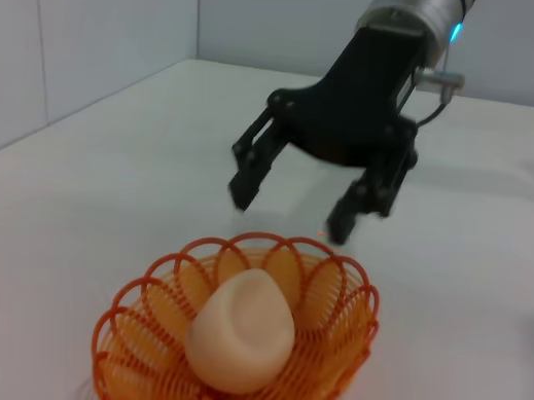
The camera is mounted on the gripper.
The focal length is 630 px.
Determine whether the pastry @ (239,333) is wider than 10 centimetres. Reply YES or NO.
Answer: NO
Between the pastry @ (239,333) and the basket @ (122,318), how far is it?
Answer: 6.4 centimetres
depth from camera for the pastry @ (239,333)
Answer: 31.9 centimetres
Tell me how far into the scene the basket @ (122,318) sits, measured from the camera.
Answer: 33.6 centimetres
